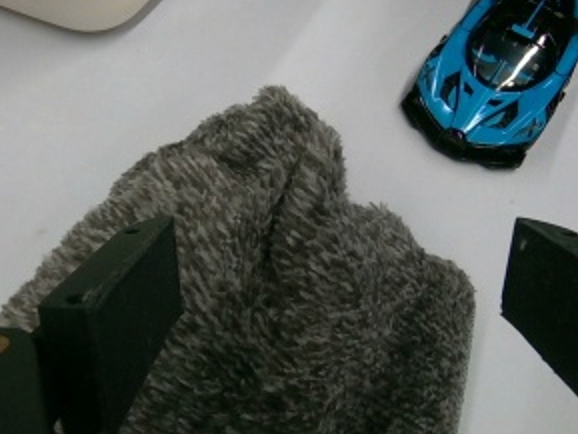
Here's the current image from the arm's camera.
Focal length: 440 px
distance the cloth seen at (x=281, y=273) and the spot at pixel (x=303, y=119) Answer: The real-world distance between the cloth seen at (x=281, y=273) and the spot at pixel (x=303, y=119) is approximately 59 mm.
Distance from the spot at pixel (x=77, y=153) to the spot at pixel (x=275, y=221)? Answer: Between the spot at pixel (x=275, y=221) and the spot at pixel (x=77, y=153), the distance is 137 mm.
Can you tell if the spot at pixel (x=303, y=119) is closer to the camera than the spot at pixel (x=217, y=41)? Reply YES or NO. Answer: YES
